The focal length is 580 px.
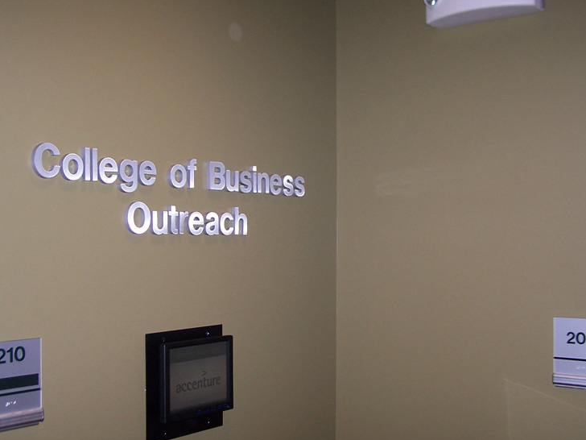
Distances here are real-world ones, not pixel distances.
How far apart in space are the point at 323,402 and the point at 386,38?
5.87 ft

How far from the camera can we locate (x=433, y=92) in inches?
103

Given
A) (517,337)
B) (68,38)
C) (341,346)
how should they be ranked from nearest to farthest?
(68,38)
(517,337)
(341,346)

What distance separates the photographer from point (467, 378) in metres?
2.49

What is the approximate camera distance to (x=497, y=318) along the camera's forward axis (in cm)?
242

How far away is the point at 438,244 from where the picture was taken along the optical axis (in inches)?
102

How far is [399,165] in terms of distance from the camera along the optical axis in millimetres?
2713

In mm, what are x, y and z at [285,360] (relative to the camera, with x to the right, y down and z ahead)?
(-35, 641, 2648)

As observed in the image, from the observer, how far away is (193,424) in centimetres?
222

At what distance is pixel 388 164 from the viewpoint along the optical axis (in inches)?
108

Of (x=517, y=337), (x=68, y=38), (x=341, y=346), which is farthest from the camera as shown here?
(x=341, y=346)

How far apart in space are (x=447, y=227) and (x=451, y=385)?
69cm

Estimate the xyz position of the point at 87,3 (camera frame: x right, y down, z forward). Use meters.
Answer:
(-0.69, -0.72, 1.94)

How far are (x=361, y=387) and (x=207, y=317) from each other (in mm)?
958

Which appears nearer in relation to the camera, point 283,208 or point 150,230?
point 150,230

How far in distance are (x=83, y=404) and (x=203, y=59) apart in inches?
53.1

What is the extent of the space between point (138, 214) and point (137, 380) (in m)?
0.59

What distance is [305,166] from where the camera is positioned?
2.78 meters

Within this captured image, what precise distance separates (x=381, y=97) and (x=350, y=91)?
190 mm

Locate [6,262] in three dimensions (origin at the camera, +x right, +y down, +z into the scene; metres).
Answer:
(-0.85, 0.13, 1.73)

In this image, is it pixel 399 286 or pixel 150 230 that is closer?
pixel 150 230

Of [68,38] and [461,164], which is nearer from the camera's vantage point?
[68,38]

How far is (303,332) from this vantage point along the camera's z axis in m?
2.74
